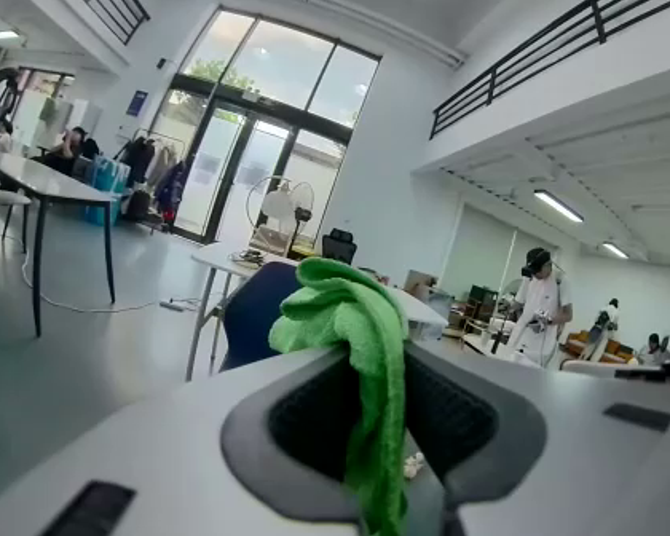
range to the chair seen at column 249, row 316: 0.82 m
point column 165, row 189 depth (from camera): 3.37 m
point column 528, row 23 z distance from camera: 1.51 m
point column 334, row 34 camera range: 3.37 m
